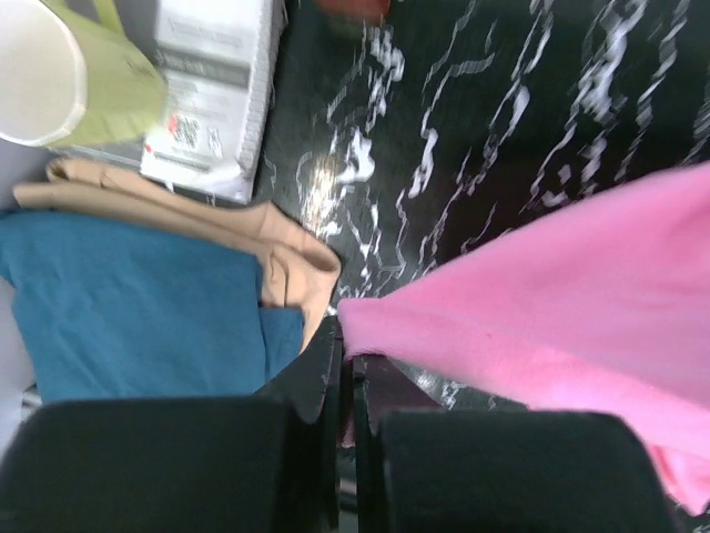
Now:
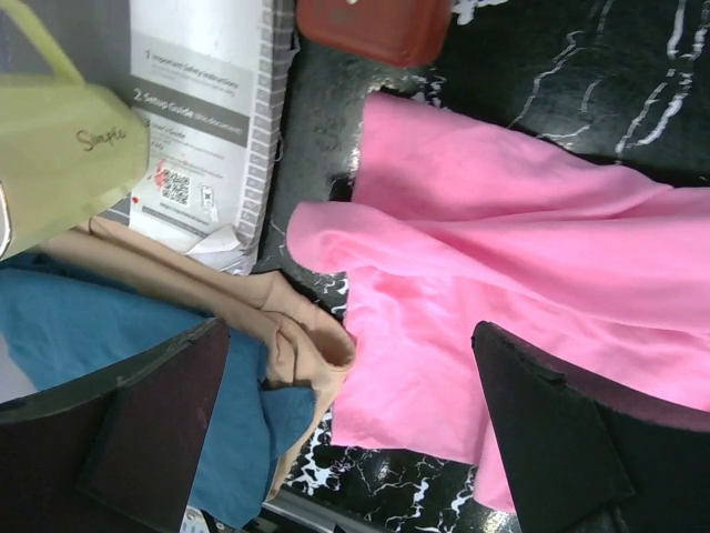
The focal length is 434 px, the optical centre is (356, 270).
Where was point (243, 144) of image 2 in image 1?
[245, 89]
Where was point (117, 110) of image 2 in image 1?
[146, 58]
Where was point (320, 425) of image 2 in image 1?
hidden
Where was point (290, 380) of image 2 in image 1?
[281, 301]
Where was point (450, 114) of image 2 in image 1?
[399, 57]
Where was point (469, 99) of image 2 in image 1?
[413, 44]
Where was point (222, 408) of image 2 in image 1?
[225, 318]
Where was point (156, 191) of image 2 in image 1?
[169, 136]
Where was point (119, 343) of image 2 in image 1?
[128, 272]
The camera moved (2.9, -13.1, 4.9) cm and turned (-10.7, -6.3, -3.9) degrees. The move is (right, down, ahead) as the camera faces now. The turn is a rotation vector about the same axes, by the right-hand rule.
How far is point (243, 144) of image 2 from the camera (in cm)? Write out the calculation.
In image 1: (245, 89)
Lens distortion: small
Without the rotation = (245, 89) rotated by (10.7, 6.3, 3.9) degrees = (302, -17)
Parallax in y = -17 - 144 = -161 px
Pixels from centre = -17 - 270 = -287 px
Depth = (focal length * move down - pixels from centre * move ahead) / parallax = (434 * (-13.1) - (-287) * 4.9) / (-161) = (-5685.4 - (-1406.3)) / (-161) = -4279.1 / (-161) = 26.6 cm
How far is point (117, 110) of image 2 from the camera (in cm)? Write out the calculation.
In image 1: (146, 58)
Lens distortion: small
Without the rotation = (146, 58) rotated by (10.7, 6.3, 3.9) degrees = (200, -54)
Parallax in y = -54 - 110 = -164 px
Pixels from centre = -54 - 270 = -324 px
Depth = (focal length * move down - pixels from centre * move ahead) / parallax = (434 * (-13.1) - (-324) * 4.9) / (-164) = (-5685.4 - (-1587.6)) / (-164) = -4097.8 / (-164) = 25.0 cm
